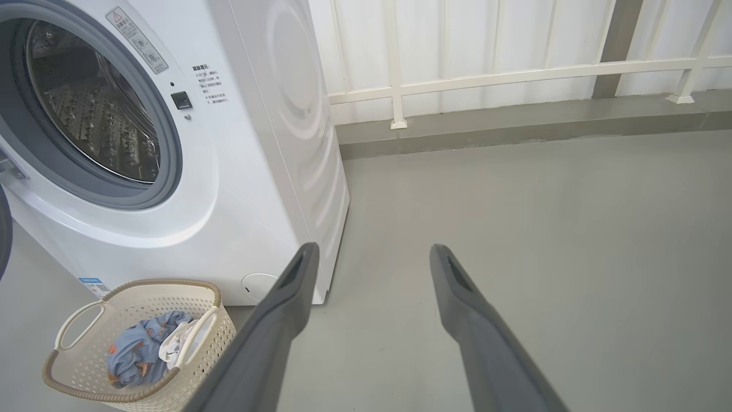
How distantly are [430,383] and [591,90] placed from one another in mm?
1307

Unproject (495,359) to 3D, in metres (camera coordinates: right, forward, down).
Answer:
(0.029, 0.064, 0.035)

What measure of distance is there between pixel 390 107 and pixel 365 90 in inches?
5.86

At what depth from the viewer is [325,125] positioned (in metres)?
0.69

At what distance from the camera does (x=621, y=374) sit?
41.7 cm

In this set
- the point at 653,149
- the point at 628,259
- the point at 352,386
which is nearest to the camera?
the point at 352,386

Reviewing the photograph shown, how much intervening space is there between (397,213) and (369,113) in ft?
1.95

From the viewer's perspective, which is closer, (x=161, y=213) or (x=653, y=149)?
(x=161, y=213)

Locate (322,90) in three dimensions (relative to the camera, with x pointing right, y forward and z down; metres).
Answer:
(-0.104, 0.674, -0.272)

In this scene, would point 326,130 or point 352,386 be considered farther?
point 326,130

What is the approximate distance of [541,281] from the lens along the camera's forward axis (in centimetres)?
57.9

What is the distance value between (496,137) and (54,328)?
1.46 m

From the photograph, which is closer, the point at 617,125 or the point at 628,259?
the point at 628,259

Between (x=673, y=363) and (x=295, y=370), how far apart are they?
0.62 meters

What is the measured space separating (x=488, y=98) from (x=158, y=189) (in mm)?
1224

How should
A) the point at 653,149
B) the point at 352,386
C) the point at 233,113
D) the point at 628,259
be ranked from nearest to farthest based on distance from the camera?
the point at 233,113
the point at 352,386
the point at 628,259
the point at 653,149

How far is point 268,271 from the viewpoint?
54.0 cm

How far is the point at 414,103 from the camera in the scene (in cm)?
125.3

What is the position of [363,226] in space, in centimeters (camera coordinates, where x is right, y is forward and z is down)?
(-0.6, 81.9, 6.3)

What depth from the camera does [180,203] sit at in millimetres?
482

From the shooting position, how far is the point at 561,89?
1149mm

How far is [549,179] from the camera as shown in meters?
0.86

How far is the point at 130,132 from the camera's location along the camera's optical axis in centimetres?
57.9
